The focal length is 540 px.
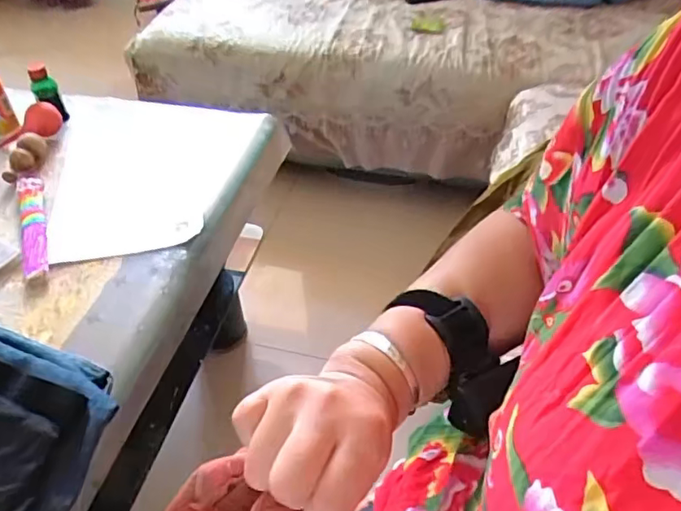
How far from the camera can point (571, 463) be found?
0.209m

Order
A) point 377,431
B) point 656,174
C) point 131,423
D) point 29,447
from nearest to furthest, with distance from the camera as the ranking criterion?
1. point 656,174
2. point 377,431
3. point 29,447
4. point 131,423

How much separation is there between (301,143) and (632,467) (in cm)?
137.5

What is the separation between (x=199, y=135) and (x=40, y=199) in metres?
0.368

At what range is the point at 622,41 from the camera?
1384 millimetres

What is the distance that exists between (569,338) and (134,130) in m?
1.000

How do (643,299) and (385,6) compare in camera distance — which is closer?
(643,299)

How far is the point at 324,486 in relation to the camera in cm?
26.7

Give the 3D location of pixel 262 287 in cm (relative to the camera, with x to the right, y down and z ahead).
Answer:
(-25.4, 10.4, 174.3)

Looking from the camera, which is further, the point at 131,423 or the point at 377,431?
the point at 131,423

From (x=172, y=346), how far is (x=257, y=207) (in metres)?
0.772

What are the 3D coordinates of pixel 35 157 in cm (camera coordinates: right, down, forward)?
(-48.6, -15.6, 84.2)

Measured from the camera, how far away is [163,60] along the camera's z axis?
140.5 cm

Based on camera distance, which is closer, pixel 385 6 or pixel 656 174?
pixel 656 174

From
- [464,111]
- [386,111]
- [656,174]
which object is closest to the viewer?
[656,174]

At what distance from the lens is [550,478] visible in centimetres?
21.4

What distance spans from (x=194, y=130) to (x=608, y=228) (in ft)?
2.989

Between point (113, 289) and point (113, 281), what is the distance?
0.45 inches

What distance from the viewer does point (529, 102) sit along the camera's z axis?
3.734 feet

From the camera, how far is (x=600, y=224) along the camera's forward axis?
0.270m

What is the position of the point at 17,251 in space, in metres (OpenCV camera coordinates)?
(-0.420, -0.006, 0.687)

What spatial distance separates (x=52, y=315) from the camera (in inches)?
24.29

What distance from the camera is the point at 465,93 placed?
4.084 ft
